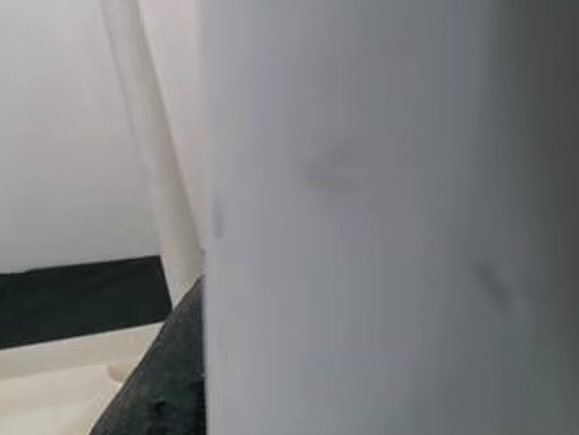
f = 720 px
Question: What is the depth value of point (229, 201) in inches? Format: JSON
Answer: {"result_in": 2.6}

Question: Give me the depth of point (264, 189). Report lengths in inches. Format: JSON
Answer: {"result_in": 2.5}

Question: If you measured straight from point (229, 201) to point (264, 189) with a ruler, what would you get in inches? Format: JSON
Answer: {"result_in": 0.2}

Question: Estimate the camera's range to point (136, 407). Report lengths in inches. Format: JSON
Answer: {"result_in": 2.7}

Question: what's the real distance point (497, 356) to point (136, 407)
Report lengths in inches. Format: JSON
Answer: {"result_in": 1.4}

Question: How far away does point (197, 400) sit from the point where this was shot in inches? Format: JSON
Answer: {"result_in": 2.7}

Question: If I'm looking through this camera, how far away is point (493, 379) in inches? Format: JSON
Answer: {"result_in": 2.2}

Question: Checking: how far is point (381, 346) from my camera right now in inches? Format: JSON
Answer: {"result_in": 2.2}

